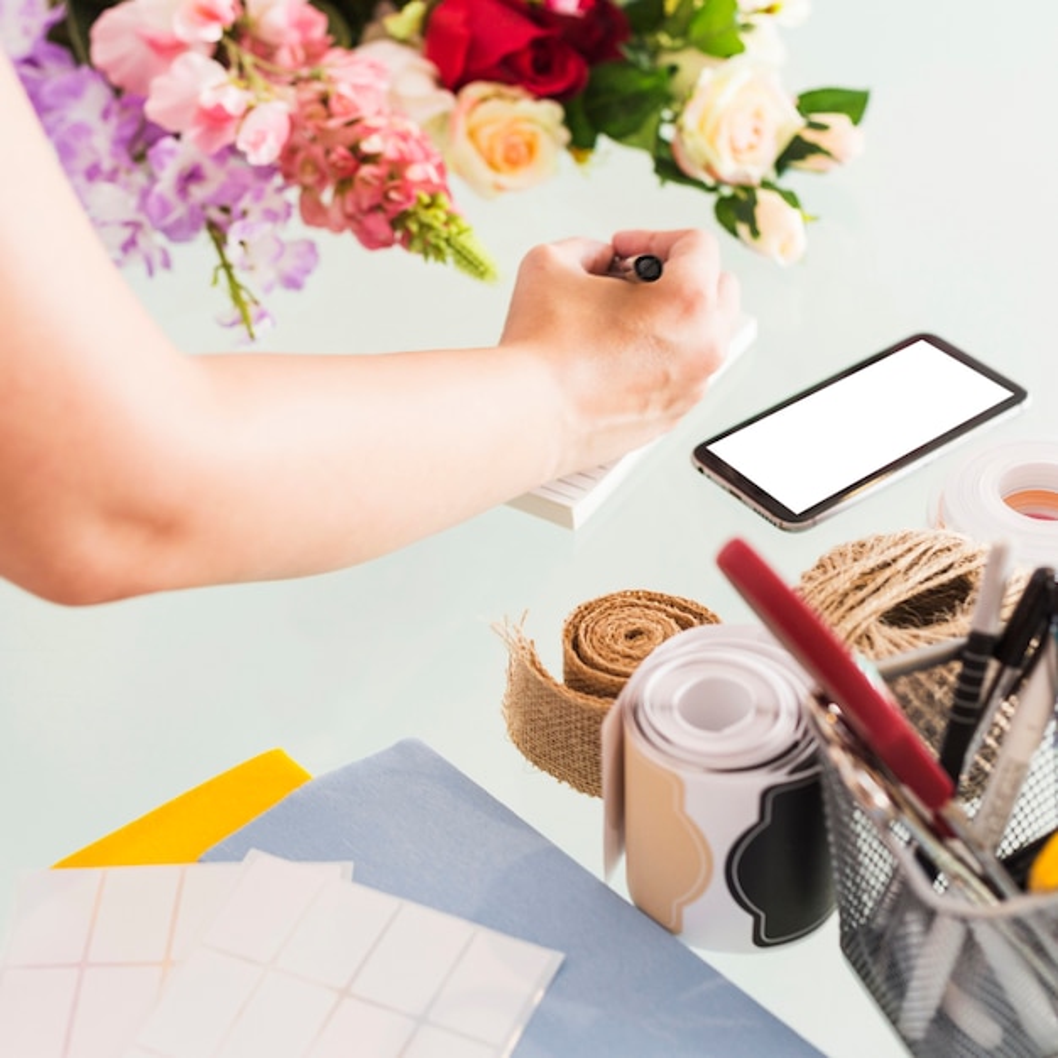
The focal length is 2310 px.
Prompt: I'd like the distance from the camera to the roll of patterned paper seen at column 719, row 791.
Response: 80.2cm

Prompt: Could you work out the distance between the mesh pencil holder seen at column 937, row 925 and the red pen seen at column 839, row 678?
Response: 8.6cm

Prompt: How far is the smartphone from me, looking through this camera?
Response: 106.2cm

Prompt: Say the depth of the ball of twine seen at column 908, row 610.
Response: 89.3cm

